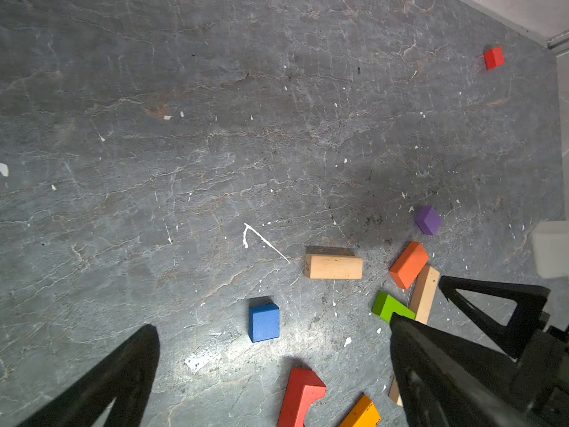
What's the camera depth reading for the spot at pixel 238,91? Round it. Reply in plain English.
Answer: 26 cm from the camera.
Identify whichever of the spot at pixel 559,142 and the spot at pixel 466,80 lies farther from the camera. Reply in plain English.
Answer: The spot at pixel 559,142 is further away.
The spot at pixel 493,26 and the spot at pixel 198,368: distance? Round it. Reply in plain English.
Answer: Roughly 73 cm in a straight line.
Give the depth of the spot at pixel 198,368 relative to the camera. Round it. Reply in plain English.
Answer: Its depth is about 24 cm.
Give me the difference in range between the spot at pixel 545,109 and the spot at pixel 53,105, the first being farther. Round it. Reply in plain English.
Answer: 35 cm, approximately.
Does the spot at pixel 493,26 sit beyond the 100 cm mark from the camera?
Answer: no
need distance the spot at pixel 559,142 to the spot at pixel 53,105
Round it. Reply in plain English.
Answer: Just about 92 cm.
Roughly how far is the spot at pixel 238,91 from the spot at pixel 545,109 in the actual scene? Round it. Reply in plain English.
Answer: Around 70 cm, point to point.
